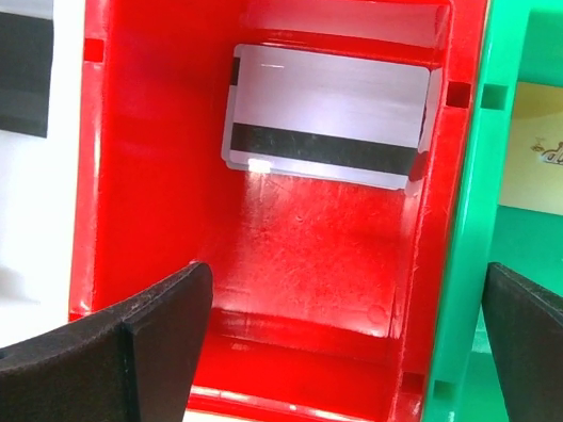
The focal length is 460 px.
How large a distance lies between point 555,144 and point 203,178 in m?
0.153

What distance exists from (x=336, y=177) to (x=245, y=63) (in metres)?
0.063

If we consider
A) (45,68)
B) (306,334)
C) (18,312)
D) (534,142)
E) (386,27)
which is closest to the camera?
(386,27)

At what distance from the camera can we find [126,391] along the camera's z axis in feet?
0.319

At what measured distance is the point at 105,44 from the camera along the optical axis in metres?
0.147

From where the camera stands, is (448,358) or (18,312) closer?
(448,358)

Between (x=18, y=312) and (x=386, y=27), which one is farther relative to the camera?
(x=18, y=312)

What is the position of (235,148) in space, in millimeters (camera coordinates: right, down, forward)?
(-20, -28, 213)

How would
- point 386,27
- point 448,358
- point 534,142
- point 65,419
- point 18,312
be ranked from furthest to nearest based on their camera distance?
point 18,312
point 534,142
point 386,27
point 448,358
point 65,419

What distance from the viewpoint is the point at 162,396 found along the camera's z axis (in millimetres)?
114

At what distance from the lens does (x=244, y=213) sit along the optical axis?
0.217 meters

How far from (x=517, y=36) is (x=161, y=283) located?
117 millimetres

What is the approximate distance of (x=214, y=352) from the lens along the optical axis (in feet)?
0.653

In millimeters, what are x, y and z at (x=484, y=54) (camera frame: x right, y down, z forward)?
(56, -43, 123)

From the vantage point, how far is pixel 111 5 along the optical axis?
0.147 meters

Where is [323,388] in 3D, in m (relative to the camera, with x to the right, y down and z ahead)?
(0.016, 0.068, 0.175)

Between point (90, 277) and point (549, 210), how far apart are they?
0.184 m

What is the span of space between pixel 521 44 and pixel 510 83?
1.1 centimetres

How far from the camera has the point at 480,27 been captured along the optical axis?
0.121 meters

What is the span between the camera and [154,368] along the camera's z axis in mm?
110

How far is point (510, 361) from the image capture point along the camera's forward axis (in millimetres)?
115

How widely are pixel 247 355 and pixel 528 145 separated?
15.2cm

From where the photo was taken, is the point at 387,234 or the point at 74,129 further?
the point at 74,129
